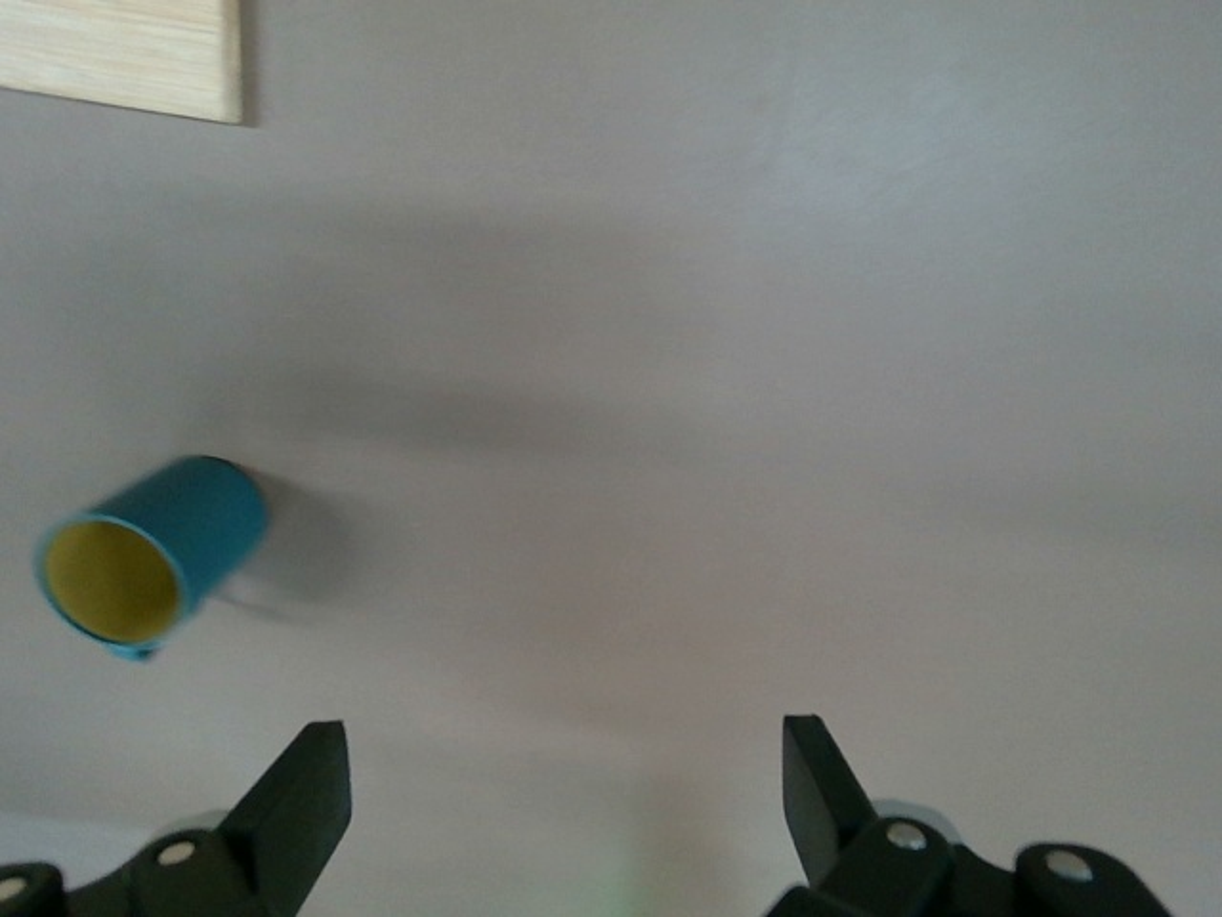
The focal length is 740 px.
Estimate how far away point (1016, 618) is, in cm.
47.0
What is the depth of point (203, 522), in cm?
41.4
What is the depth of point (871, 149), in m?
0.38
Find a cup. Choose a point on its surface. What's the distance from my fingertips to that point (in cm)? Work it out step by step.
Where the fingertips would meet: at (567, 730), depth ≈ 16.4 cm
Cup: at (128, 564), depth ≈ 44.0 cm
Forward = object depth - fingertip depth = 44.0 - 16.4 = 27.6 cm
Right of the fingertips ≈ -28.2 cm
Down from the fingertips ≈ 0.2 cm
Total distance = sqrt(forward^2 + right^2 + down^2) = sqrt(27.6^2 + (-28.2)^2 + 0.2^2) = 39.5 cm
